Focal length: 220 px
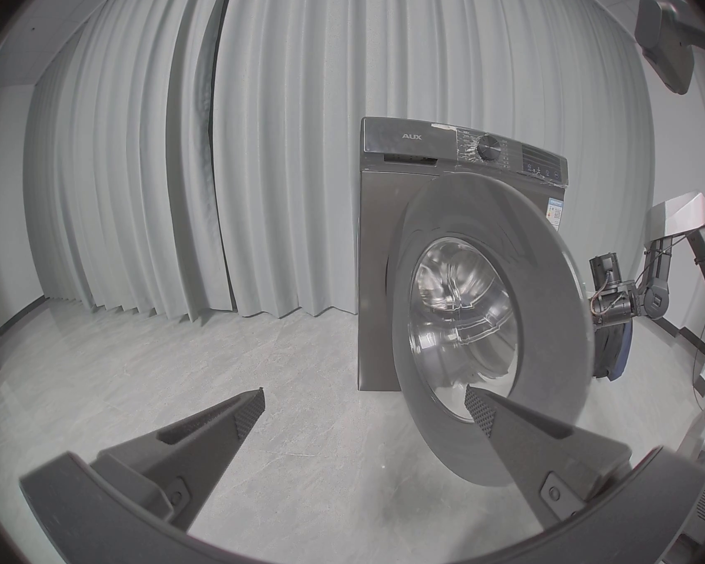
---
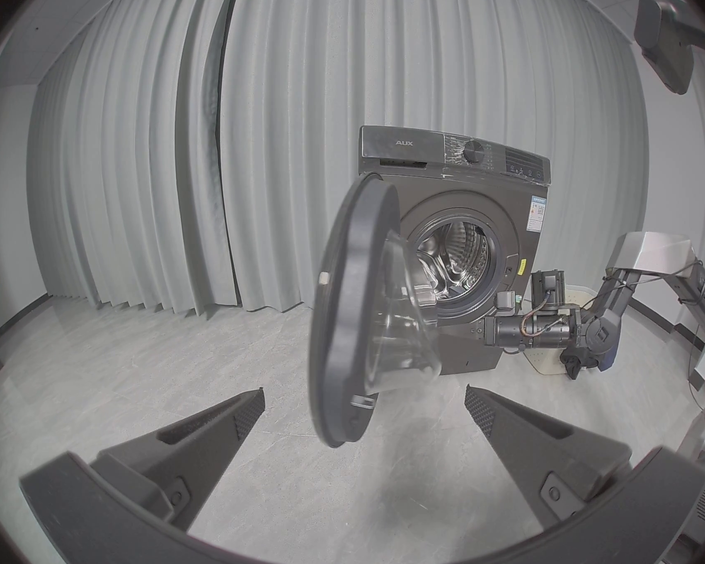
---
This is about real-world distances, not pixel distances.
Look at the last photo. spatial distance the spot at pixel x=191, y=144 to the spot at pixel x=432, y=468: 1.650 m
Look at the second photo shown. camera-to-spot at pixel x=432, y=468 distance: 0.461 m
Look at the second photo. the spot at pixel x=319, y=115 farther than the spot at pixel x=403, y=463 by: 0.402 m
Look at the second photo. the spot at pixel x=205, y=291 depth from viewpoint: 1.166 m
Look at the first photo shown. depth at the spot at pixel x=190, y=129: 0.726 m
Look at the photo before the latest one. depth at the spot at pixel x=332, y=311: 1.259 m
